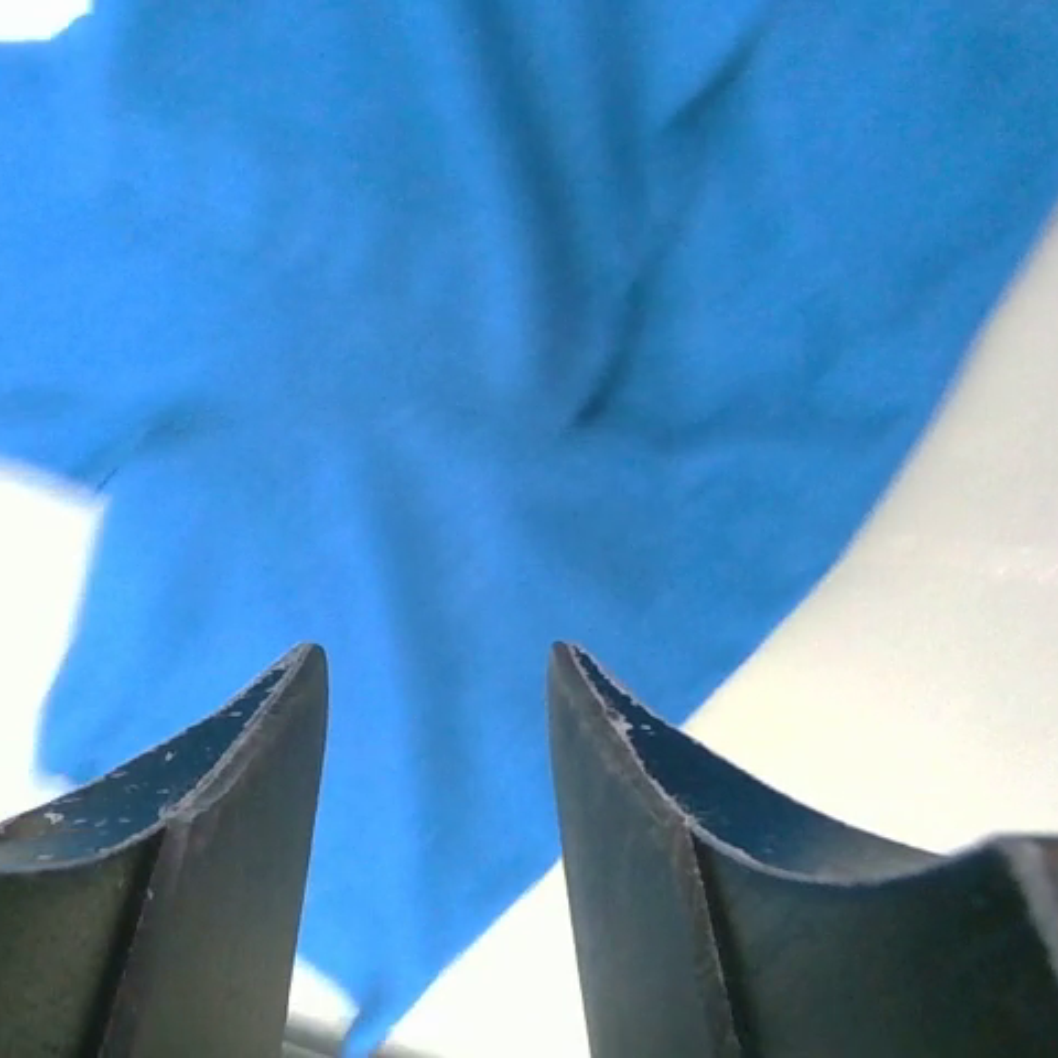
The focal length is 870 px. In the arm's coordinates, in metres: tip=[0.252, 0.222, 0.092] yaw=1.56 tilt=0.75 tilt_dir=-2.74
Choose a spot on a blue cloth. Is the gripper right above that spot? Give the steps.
Blue cloth: at (459, 331)
Going straight down, the gripper lands at: (545, 557)
Error right in the picture ≈ -0.023 m
Error up in the picture ≈ 0.056 m
Picture right, in the arm's axes = (cos(yaw), sin(yaw)) = (cos(1.56), sin(1.56)) = (0.011, 1.000)
Picture up, in the arm's axes = (-sin(yaw), cos(yaw)) = (-1.000, 0.011)
Move = error right × picture right + error up × picture up = -0.023 × (0.011, 1.000) + 0.056 × (-1.000, 0.011) = (-0.056, -0.022) m
Goal = tip + move = (0.252, 0.222) + (-0.056, -0.022) = (0.196, 0.200) m
Length of the move = √((-0.056)² + (-0.022)²) = 0.060 m
Lined up (within 0.02 m)? 0.060 ≥ 0.02, so no
